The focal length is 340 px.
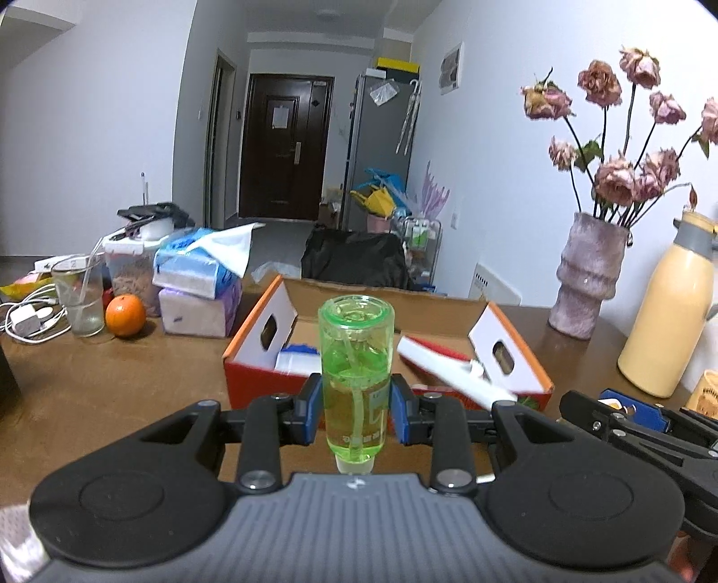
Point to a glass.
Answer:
(83,301)

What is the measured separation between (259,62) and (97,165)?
2.783 metres

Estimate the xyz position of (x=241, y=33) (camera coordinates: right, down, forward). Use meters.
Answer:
(-1.440, -3.298, 3.001)

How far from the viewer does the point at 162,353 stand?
38.6cm

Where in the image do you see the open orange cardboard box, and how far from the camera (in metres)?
(269,381), 0.289 metres

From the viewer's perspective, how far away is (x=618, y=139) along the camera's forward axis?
0.651 metres

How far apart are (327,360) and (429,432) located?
0.160 ft

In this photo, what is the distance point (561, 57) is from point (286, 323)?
1.310 meters

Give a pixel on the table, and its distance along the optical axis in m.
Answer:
(135, 381), 0.326 m

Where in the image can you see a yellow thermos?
[669,310]

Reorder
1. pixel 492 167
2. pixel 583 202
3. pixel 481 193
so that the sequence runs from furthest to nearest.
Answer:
pixel 481 193
pixel 492 167
pixel 583 202

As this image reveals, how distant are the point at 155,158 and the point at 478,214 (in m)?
2.368

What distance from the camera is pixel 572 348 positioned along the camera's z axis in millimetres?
533

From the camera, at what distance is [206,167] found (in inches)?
121.72

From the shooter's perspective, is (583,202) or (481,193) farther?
(481,193)

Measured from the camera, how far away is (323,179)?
4.461 meters

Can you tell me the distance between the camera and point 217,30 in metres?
2.269

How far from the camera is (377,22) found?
2.888m

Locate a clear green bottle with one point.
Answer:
(357, 359)

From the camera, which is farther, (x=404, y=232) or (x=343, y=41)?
(x=343, y=41)

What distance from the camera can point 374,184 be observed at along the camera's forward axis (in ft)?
8.844

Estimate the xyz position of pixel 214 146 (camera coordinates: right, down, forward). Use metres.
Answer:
(-1.636, -1.749, 3.312)
